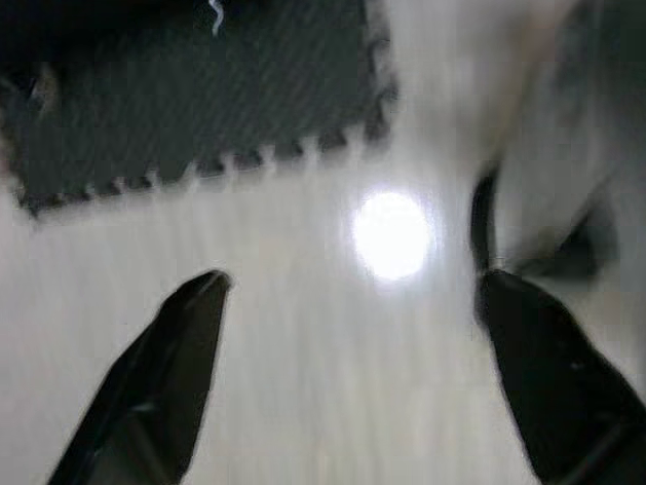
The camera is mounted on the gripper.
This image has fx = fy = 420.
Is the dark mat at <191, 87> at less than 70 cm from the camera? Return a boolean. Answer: True
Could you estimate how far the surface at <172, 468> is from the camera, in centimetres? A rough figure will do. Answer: 7 cm
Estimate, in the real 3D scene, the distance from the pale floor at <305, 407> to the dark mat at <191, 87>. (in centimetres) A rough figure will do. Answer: 45 cm
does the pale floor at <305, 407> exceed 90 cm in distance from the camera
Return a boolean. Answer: False
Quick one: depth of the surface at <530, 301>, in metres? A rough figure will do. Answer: 0.09 m
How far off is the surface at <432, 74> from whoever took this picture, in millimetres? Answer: 463 mm
